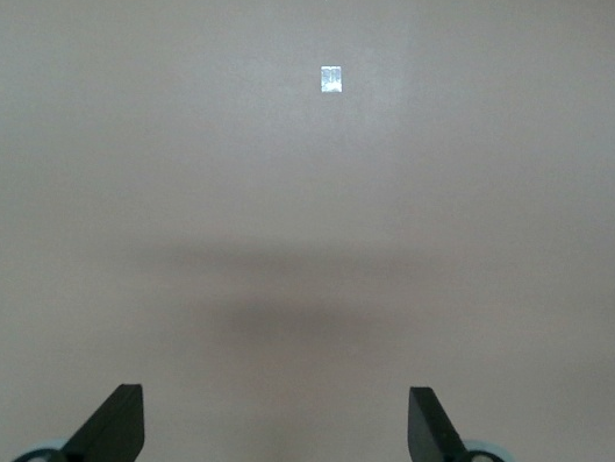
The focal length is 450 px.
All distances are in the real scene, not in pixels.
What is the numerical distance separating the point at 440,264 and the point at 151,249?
1.227 feet

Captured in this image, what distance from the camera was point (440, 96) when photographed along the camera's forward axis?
544 mm

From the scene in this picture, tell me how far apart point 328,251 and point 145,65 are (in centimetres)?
32.0

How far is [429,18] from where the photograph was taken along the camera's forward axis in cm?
52.7

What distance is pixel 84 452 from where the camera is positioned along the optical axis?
0.114 m

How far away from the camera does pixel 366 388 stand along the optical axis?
61.8 centimetres

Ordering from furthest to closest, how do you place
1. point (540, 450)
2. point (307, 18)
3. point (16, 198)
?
point (540, 450)
point (16, 198)
point (307, 18)

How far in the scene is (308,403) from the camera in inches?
24.55

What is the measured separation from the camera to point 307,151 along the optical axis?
21.98 inches

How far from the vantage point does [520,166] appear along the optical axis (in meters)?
0.560

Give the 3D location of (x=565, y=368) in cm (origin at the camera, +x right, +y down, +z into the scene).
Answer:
(35.1, 18.6, 61.1)

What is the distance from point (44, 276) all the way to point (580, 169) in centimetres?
70.4

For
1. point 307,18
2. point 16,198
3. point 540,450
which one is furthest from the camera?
point 540,450

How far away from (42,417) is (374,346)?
476mm

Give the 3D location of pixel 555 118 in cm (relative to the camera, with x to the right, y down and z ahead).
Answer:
(30.4, -13.9, 54.9)

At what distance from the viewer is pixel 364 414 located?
2.054 feet

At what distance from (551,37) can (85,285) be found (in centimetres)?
66.2

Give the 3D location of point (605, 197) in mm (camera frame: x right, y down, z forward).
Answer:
(377, -43, 567)

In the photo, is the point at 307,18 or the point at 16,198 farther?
the point at 16,198

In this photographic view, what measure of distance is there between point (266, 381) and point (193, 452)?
15.4 cm

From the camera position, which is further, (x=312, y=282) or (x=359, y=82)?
(x=312, y=282)

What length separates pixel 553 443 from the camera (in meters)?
0.633
